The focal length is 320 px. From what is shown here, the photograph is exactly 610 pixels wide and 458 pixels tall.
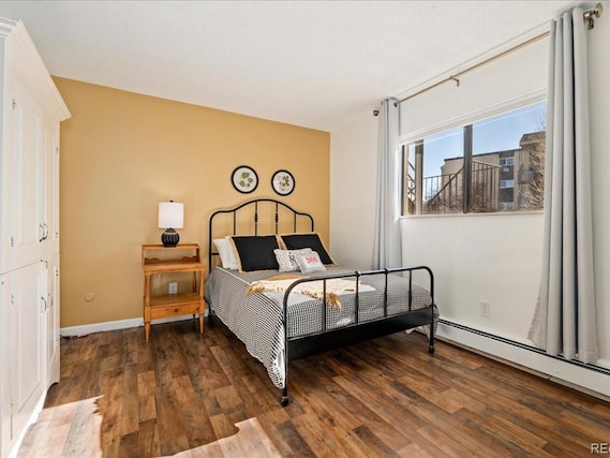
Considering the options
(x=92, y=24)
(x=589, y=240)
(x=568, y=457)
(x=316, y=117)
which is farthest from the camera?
(x=316, y=117)

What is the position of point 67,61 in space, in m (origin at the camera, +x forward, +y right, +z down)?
(2.77, -2.01, -1.42)

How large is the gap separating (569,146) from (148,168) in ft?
12.1

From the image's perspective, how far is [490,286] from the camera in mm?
2579

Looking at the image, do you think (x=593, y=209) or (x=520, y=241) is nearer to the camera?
(x=593, y=209)

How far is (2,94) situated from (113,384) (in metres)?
1.80

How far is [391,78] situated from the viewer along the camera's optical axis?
297 cm

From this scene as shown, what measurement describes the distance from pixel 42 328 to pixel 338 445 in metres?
1.81

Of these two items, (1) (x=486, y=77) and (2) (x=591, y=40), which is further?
(1) (x=486, y=77)

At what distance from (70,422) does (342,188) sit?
3583 millimetres

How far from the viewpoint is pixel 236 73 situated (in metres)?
2.91

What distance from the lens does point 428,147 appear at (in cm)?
325

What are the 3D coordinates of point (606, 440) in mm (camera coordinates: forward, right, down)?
(1533, 1524, 1068)

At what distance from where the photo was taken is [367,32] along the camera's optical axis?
2254mm

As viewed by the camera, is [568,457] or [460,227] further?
[460,227]

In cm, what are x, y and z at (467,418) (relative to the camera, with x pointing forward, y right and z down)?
(173, 91, 106)

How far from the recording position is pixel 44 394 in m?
1.96

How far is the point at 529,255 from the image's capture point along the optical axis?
2319mm

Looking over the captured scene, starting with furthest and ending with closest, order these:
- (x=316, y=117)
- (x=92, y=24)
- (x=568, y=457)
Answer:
(x=316, y=117), (x=92, y=24), (x=568, y=457)

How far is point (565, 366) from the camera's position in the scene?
2037 mm

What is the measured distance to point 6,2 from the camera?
6.73ft

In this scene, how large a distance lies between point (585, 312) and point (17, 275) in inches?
124

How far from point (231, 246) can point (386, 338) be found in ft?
6.12
